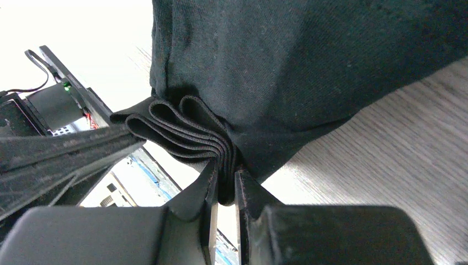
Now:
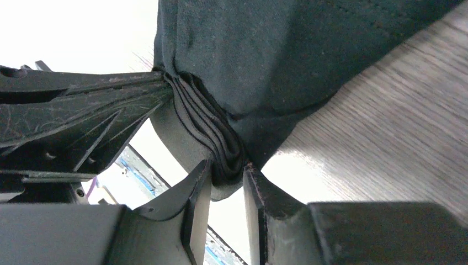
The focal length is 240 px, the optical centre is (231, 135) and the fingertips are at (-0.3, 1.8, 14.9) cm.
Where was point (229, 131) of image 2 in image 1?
[228, 142]
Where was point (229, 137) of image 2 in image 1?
[227, 146]
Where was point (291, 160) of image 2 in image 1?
[302, 174]
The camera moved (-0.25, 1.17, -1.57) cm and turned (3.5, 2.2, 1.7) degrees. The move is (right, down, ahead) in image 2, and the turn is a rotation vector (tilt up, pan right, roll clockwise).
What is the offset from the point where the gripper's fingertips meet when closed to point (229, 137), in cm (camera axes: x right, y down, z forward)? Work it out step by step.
Same point in image 1: (227, 146)
Lens distortion: small
Corrected for the turn = (227, 146) rotated by (-3.5, -2.2, -1.7) degrees = (218, 161)
Disparity in y = 161 − 137 = 24 px
Pixels from centre = 161 − 135 = 26 px
Depth = (focal length × move down − pixels from centre × move ahead) / disparity = (240 × 1.17 − 26 × (-1.57)) / 24 = (280.8 − (-40.82)) / 24 = 321.62 / 24 = 13.4 cm
Right of the camera = (x − centre x) × depth / focal length = (229 − 231) × 13.4 / 240 = -0.1 cm
Down from the camera = (y − centre y) × depth / focal length = (137 − 135) × 13.4 / 240 = 0.1 cm
Offset = (right, down, depth) − fingertips = (-0.1, 0.1, 13.4) − (-0.3, 1.8, 14.9) = (0.2, -1.7, -1.5) cm
Would the fingertips close on that exact spot? no
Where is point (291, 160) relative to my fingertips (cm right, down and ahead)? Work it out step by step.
Same point in image 1: (302, 174)
Lens distortion: small
Corrected for the turn = (302, 174) rotated by (-3.5, -2.2, -1.7) degrees = (294, 187)
Disparity in y = 187 − 160 = 27 px
Pixels from centre = 187 − 135 = 52 px
Depth = (focal length × move down − pixels from centre × move ahead) / disparity = (240 × 1.17 − 52 × (-1.57)) / 27 = (280.8 − (-81.64)) / 27 = 362.44 / 27 = 13.4 cm
Right of the camera = (x − centre x) × depth / focal length = (291 − 231) × 13.4 / 240 = 3.4 cm
Down from the camera = (y − centre y) × depth / focal length = (160 − 135) × 13.4 / 240 = 1.4 cm
Offset = (right, down, depth) − fingertips = (3.4, 1.4, 13.4) − (-0.3, 1.8, 14.9) = (3.7, -0.4, -1.5) cm
Would the fingertips close on that exact spot? maybe
